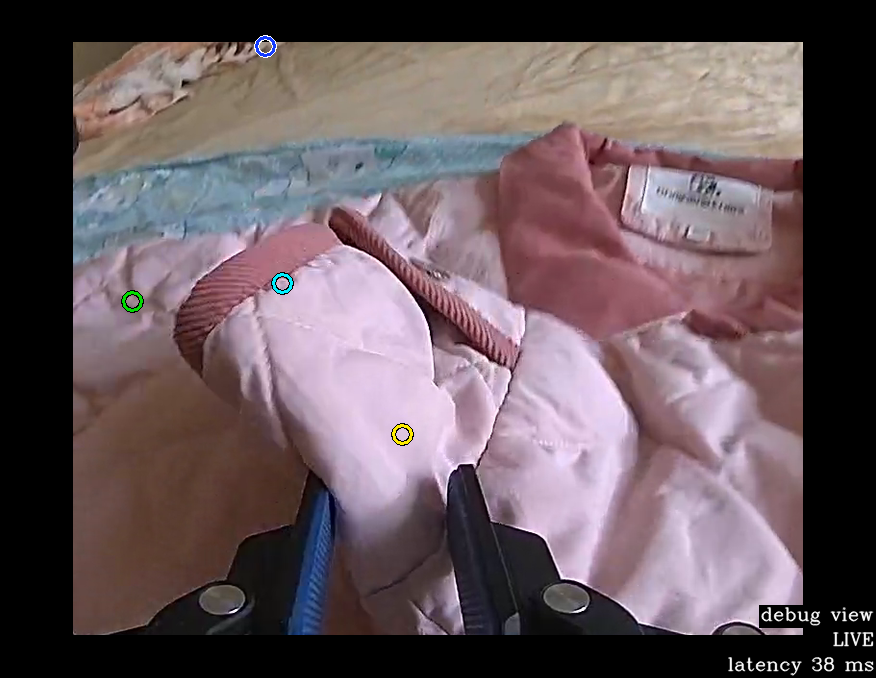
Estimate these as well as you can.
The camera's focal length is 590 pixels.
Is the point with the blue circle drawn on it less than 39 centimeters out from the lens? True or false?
false

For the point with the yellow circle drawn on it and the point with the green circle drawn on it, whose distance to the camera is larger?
point with the green circle drawn on it

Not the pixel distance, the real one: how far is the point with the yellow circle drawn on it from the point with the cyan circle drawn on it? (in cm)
4.2

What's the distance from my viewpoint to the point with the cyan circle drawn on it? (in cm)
12.7

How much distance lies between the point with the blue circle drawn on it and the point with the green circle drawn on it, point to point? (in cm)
84.4

